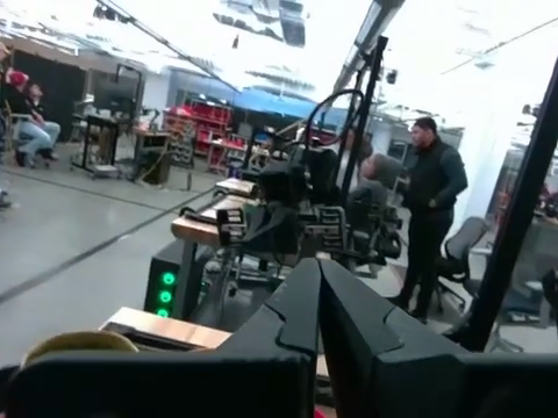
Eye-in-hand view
Is it the point at (165, 71) or the point at (524, 307) that's closer to the camera?
The point at (524, 307).
Is it the point at (76, 224) or the point at (201, 164) that's closer to the camera?
The point at (76, 224).
Is it the point at (333, 361) or the point at (274, 17) that's closer to the camera?
The point at (333, 361).
Estimate the distance from the camera to the point at (149, 28). In m, please.
5.46 meters.
